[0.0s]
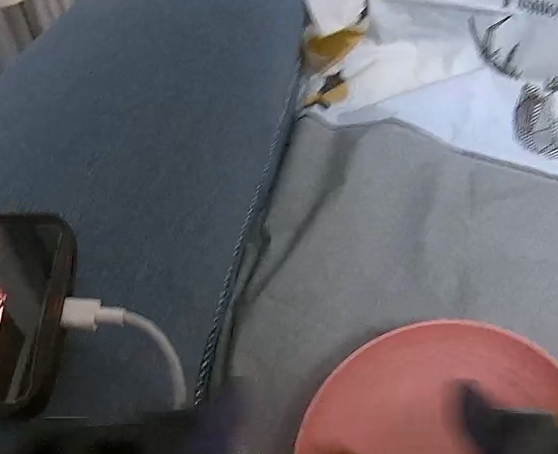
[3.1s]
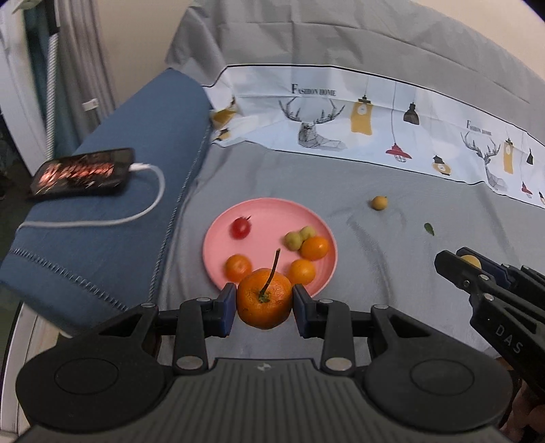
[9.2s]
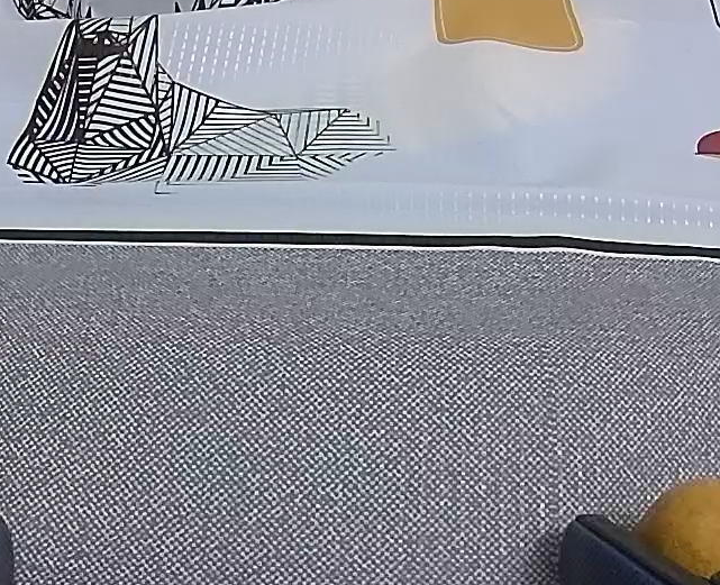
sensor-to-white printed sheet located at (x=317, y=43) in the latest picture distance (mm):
320
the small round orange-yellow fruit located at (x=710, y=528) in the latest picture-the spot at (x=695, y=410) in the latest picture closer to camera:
small round orange-yellow fruit located at (x=710, y=528) in the latest picture
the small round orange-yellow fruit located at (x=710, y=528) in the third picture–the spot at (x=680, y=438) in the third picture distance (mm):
43
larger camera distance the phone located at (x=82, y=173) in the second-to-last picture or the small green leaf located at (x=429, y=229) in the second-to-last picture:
small green leaf
